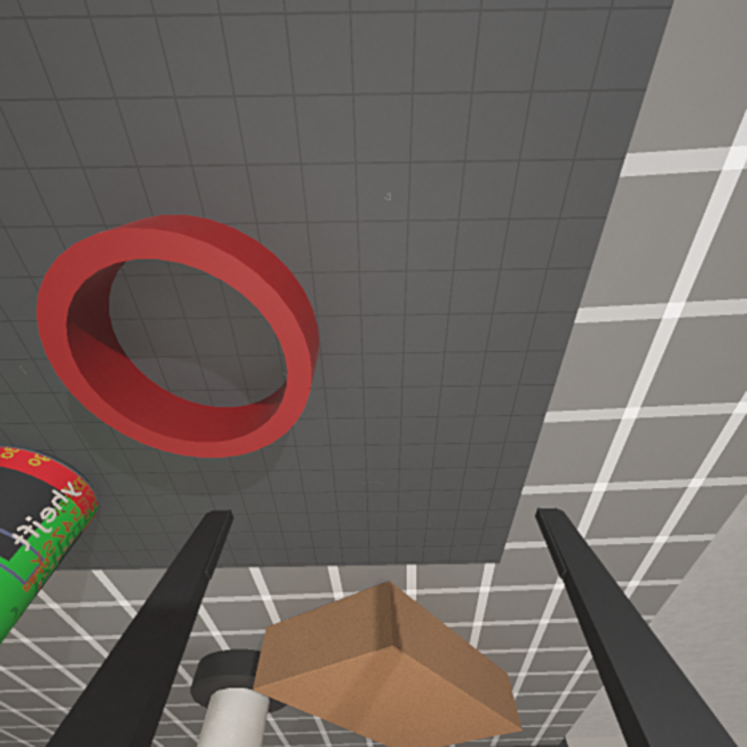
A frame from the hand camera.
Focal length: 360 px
Prompt: pointing line of jaws within 5.1 cm of the roll of tape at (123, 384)
Response: No.

Prompt: pointing line of jaws within 5 cm of the spot at (186, 68)
Response: No.

Prompt: What about the box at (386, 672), within 26 cm of the jaw tips?
Response: Yes.

Prompt: The spot at (603, 26) is on the left or the right of the end effector?
Response: Right.

Prompt: Is the spot at (56, 508) positioned to the left or right of the gripper in this frame?
Response: Left.

